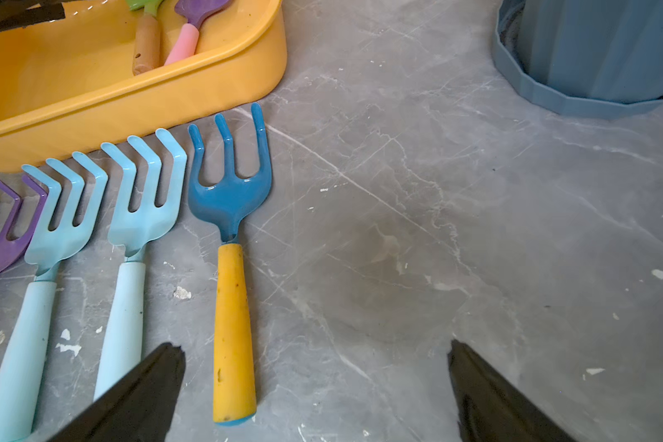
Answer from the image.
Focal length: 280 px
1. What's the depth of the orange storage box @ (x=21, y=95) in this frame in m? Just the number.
0.335
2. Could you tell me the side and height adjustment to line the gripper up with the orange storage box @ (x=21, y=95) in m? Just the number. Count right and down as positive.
[-0.341, -0.039]
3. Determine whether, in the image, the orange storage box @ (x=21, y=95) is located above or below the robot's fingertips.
above
